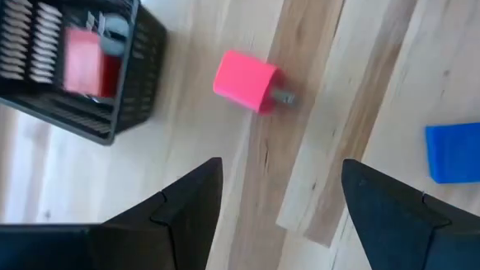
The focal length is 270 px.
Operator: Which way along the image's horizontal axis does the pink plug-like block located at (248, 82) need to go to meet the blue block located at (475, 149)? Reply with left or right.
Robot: Right.
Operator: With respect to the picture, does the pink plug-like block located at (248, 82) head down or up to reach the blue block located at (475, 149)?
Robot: Down.
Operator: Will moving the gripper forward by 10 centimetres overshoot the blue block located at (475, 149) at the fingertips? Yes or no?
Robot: Yes.
